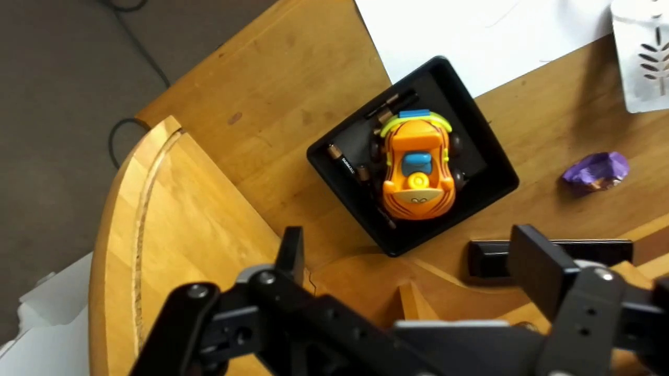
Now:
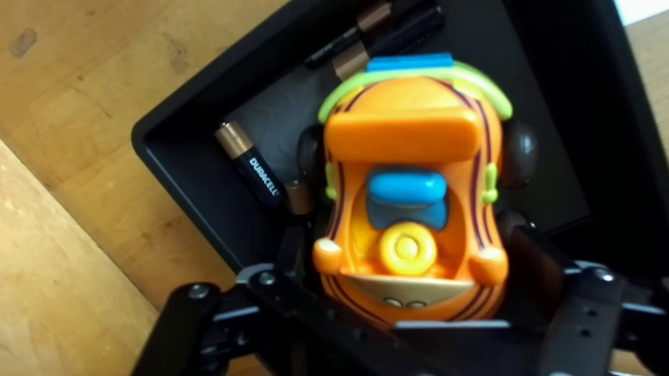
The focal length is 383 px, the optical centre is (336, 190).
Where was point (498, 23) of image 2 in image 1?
[439, 96]
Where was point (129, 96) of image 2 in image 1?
[282, 136]
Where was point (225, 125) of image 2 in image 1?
[331, 145]
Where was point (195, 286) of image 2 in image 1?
on the gripper
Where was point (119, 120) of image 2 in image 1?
[275, 147]
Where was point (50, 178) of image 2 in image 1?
[237, 179]
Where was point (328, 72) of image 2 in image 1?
[374, 120]
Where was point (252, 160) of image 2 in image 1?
[343, 159]
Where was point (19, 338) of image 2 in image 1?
[249, 247]
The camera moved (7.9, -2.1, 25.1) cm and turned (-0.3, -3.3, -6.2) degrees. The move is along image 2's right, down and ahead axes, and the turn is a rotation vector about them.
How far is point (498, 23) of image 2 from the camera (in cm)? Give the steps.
In image 1: (439, 96)
Lens distortion: small
Without the rotation = (439, 96) rotated by (0.3, 3.3, 6.2) degrees = (473, 105)
Shift in y = 105 − 23 = 82 px
Pixels from centre = 105 − 190 = -85 px
Depth = (focal length × move down − pixels from centre × move ahead) / shift = (383 × (-2.1) − (-85) × 25.1) / 82 = (-804.3 − (-2133.5)) / 82 = 1329.2 / 82 = 16.2 cm
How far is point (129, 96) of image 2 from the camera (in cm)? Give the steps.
In image 1: (282, 136)
Lens distortion: small
Without the rotation = (282, 136) rotated by (0.3, 3.3, 6.2) degrees = (310, 130)
Shift in x = 310 − 129 = 181 px
Pixels from centre = 310 − 336 = -26 px
Depth = (focal length × move right − pixels from centre × move ahead) / shift = (383 × 7.9 − (-26) × 25.1) / 181 = (3025.7 − (-652.6)) / 181 = 3678.3 / 181 = 20.3 cm
